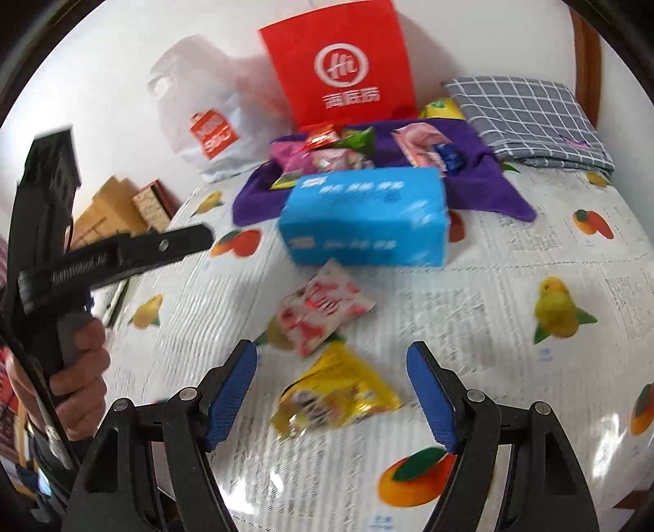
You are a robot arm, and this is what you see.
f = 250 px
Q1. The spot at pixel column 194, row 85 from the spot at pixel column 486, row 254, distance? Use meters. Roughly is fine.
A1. 0.51 meters

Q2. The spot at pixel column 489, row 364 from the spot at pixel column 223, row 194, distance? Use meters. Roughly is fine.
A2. 0.49 meters

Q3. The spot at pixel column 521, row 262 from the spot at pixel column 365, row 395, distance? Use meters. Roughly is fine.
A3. 0.20 meters

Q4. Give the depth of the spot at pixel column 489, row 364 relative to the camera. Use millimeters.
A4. 155 millimeters

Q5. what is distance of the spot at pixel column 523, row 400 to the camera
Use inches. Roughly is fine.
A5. 5 inches

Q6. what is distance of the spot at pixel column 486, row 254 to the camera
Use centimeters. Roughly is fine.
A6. 22 centimeters

